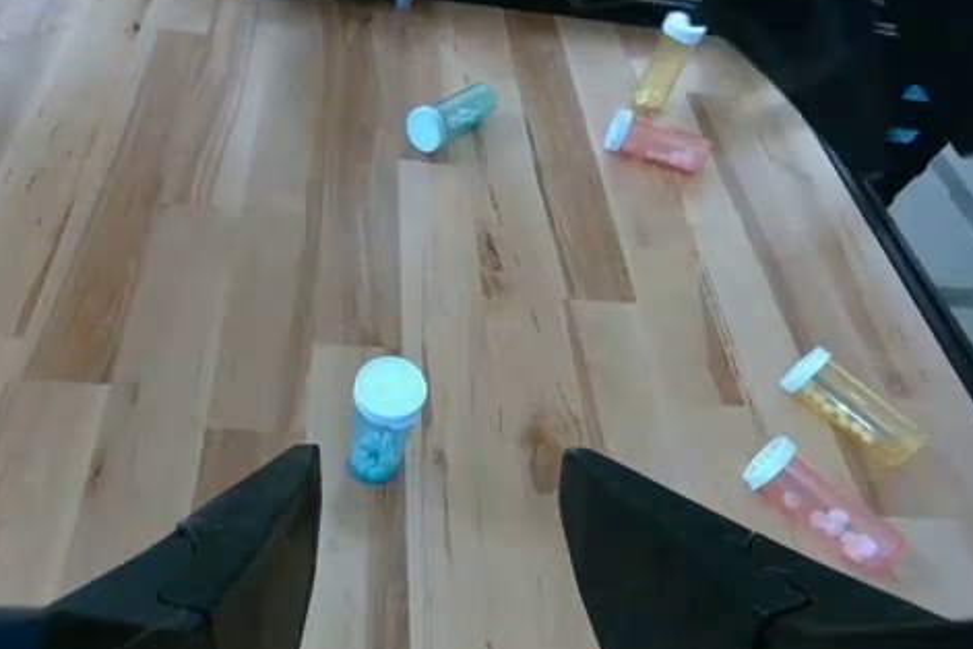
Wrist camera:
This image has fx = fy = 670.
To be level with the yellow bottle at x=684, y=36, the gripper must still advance 15 in.
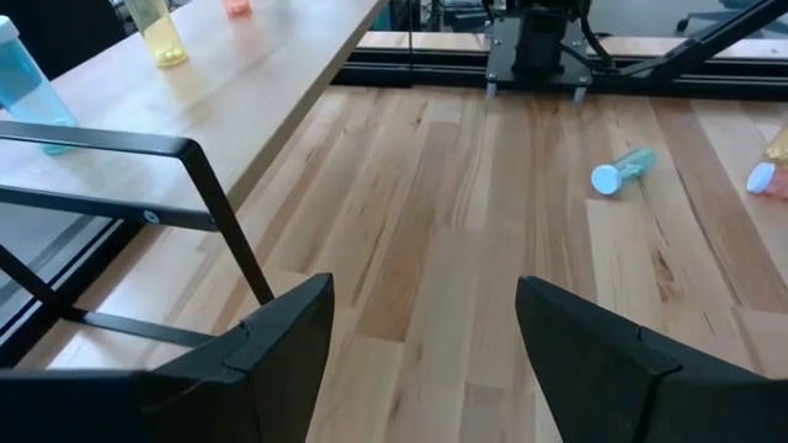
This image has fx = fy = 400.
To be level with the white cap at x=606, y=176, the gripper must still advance 10 in.
